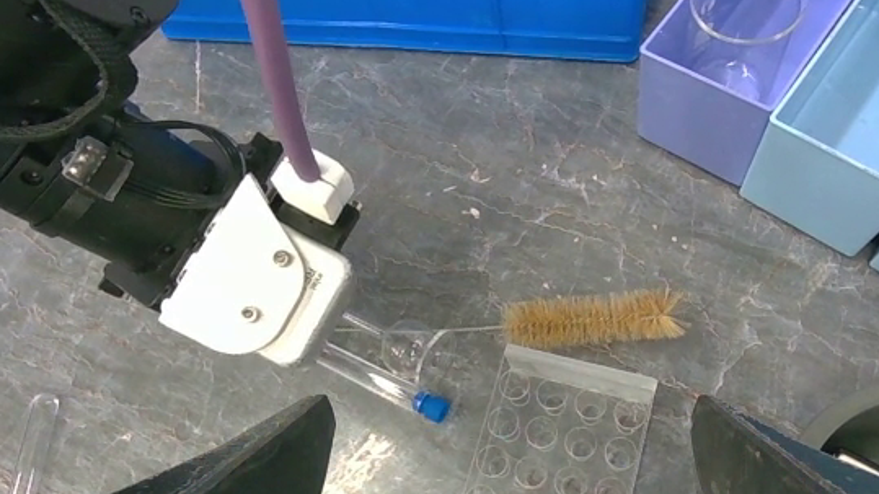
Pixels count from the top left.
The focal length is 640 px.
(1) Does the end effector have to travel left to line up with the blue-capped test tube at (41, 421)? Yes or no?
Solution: Yes.
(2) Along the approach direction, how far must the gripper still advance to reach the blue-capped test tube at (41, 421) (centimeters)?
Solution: 11.4 cm.
